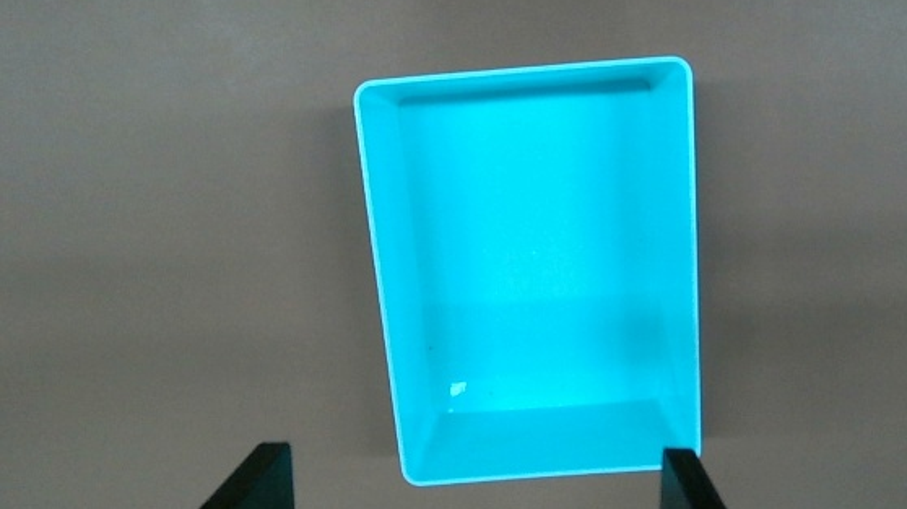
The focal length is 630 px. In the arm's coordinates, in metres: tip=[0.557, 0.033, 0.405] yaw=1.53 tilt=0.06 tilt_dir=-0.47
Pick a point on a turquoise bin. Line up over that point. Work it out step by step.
Turquoise bin: at (529, 192)
Spot straight below the gripper: (518, 222)
Error right in the image ≈ 0.009 m
Error up in the image ≈ 0.026 m
Image right, in the arm's axes = (cos(yaw), sin(yaw)) = (cos(1.53), sin(1.53)) = (0.041, 0.999)
Image up, in the arm's axes = (-sin(yaw), cos(yaw)) = (-0.999, 0.041)
Move = error right · image right + error up · image up = 0.009 · (0.041, 0.999) + 0.026 · (-0.999, 0.041) = (-0.026, 0.010) m
Goal = tip + move = (0.557, 0.033) + (-0.026, 0.010) = (0.531, 0.043) m
Length of the move = √((-0.026)² + 0.010²) = 0.028 m
Lined up to begin with (within 0.02 m)? 0.028 ≥ 0.02, so no
